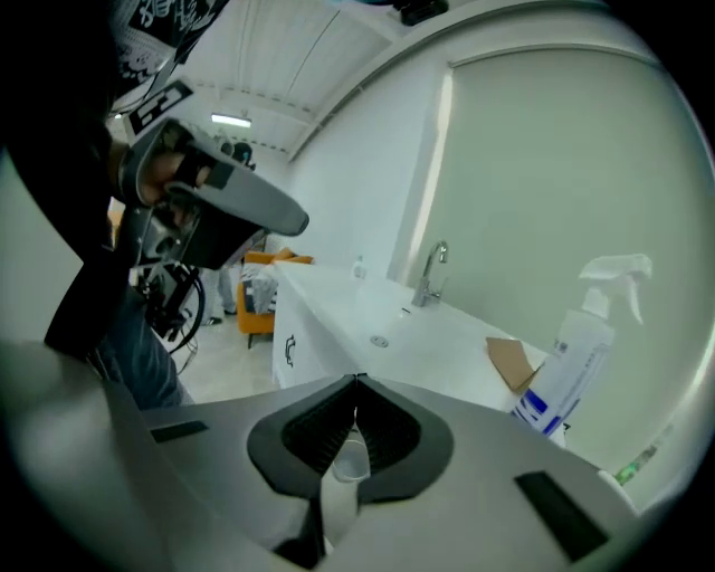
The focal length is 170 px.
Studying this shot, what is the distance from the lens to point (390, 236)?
34.73 inches

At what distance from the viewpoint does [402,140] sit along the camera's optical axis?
0.808m

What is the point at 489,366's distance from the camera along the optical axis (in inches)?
12.53

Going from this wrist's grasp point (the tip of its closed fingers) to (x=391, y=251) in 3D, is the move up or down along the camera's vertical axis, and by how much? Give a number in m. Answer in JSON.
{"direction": "up", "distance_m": 0.258}

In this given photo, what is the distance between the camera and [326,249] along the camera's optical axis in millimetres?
1496

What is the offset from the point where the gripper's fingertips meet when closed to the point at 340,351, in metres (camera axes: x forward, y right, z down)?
(0.149, -0.023, 0.045)

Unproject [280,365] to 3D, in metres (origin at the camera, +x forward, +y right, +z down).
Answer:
(0.733, -0.381, 0.372)

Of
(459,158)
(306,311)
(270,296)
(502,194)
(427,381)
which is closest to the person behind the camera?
(427,381)

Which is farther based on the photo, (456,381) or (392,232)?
(392,232)

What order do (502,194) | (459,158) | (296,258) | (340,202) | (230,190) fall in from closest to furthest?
1. (230,190)
2. (502,194)
3. (459,158)
4. (340,202)
5. (296,258)

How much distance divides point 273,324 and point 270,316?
7.0 cm

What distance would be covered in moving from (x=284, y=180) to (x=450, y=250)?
14.672 feet

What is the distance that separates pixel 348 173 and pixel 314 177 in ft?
3.118

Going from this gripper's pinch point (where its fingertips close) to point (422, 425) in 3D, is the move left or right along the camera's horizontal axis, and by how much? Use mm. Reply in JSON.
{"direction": "right", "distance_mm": 33}

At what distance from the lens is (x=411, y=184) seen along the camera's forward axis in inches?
30.35

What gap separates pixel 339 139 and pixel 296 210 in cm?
215.5

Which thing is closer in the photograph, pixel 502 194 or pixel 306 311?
pixel 306 311

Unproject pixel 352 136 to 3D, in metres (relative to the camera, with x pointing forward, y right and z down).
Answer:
(1.279, -0.061, -1.486)

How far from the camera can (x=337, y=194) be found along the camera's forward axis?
140.4 centimetres

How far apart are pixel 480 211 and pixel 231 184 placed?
0.901m

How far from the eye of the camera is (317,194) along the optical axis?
5.838ft

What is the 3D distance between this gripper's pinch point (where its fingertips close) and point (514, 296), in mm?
761

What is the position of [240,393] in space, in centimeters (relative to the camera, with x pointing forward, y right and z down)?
(74.6, -67.6, 59.5)

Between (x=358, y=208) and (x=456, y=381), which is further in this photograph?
(x=358, y=208)

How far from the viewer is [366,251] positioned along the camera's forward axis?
1.040 m

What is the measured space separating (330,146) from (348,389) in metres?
2.419

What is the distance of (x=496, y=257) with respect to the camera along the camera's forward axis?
587mm
